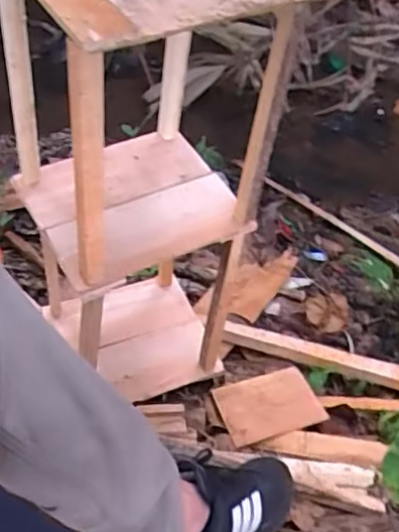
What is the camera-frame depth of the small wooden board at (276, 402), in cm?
94.8
